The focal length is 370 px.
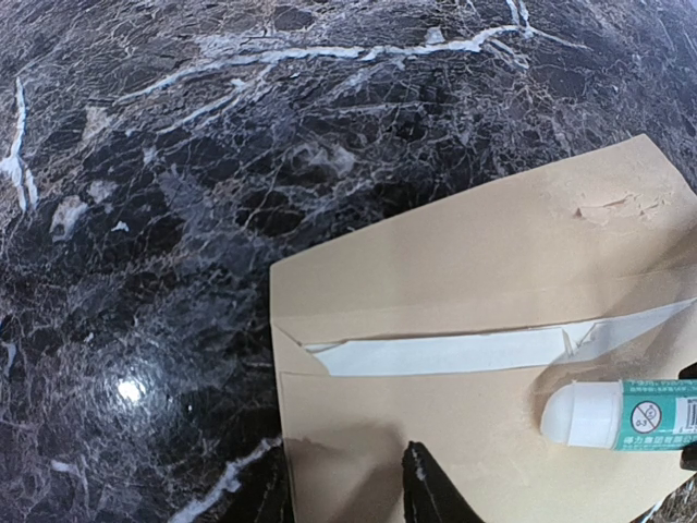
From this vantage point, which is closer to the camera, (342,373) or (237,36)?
(342,373)

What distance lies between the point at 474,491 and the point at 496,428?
0.022 metres

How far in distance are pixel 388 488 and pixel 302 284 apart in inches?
2.56

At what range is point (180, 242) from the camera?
104 millimetres

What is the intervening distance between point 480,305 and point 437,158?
0.051 m

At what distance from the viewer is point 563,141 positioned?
5.20 inches

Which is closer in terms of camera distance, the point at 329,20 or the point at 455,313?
the point at 455,313

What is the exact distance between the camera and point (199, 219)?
4.19 inches

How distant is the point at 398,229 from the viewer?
11.0cm

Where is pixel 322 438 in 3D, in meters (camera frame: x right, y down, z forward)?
(-0.005, 0.049, 0.096)

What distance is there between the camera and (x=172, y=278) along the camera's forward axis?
10.2 centimetres

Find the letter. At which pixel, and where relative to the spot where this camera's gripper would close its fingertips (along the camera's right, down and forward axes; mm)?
(447, 351), offset (29, -28, 11)

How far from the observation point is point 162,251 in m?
0.103

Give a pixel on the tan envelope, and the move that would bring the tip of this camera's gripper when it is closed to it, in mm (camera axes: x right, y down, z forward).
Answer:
[457,251], offset (33, -58, 17)

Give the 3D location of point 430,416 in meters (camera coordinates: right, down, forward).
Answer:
(0.026, 0.044, 0.100)

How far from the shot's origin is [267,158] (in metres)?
0.113

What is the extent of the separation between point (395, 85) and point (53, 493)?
0.612 ft

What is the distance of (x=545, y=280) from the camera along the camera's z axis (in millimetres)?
110
